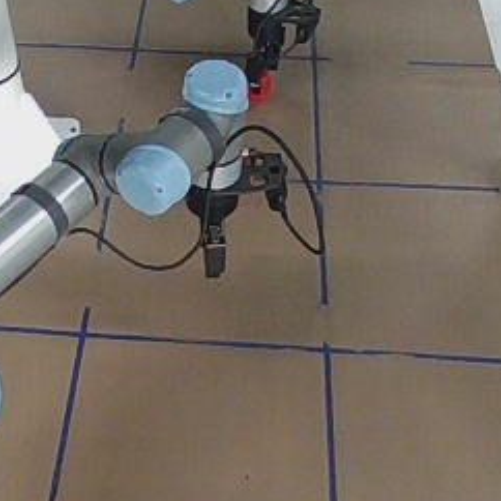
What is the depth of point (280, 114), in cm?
158.4
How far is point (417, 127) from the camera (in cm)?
156.1
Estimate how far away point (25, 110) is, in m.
1.364
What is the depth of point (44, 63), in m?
1.692
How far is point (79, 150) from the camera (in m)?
0.937
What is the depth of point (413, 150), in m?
1.517
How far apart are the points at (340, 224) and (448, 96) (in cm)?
47.3
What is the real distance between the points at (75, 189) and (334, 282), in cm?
56.6
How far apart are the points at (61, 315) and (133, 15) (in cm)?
89.9
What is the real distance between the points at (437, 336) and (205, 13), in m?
1.009
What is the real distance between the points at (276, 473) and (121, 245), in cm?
49.9
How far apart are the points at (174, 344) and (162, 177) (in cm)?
43.6
